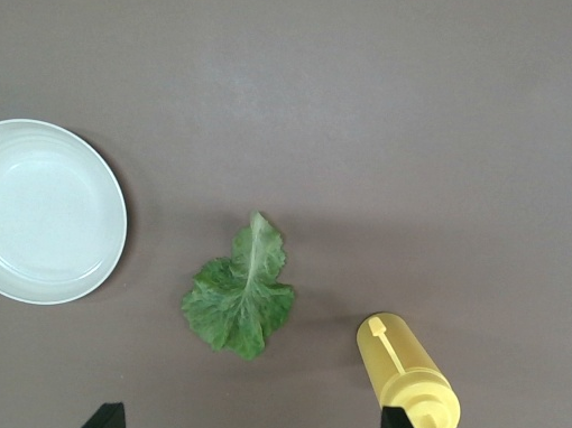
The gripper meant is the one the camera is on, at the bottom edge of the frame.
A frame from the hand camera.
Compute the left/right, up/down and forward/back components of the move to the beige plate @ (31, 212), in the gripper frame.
268 millimeters left; 74 millimeters up; 326 millimeters forward

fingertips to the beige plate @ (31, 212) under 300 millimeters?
nope

